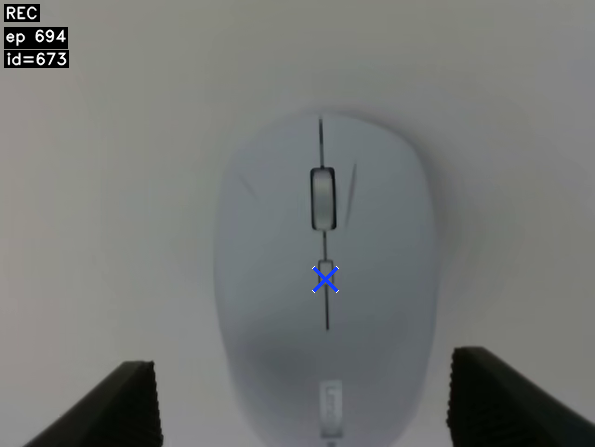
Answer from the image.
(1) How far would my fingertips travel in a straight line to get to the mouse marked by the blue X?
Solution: 2.3 cm
